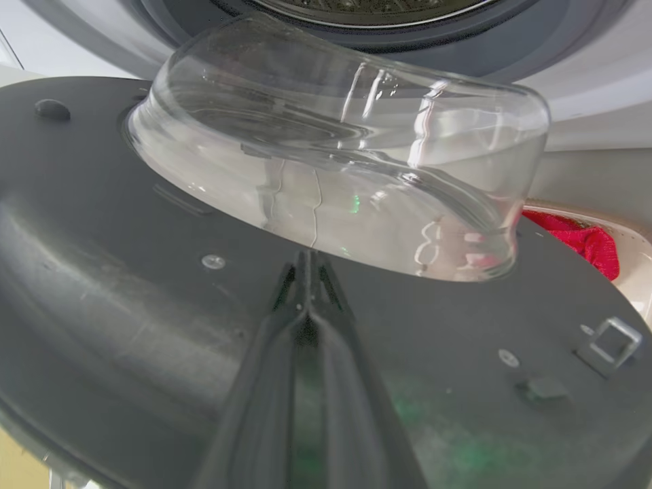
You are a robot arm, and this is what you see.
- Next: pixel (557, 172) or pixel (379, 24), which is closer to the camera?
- Going with pixel (379, 24).
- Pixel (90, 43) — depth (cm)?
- Close to 29.6 centimetres.
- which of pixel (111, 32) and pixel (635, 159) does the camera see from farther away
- Pixel (635, 159) lies farther out.
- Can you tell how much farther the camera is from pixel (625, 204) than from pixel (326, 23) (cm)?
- Around 7.5 centimetres, I think.
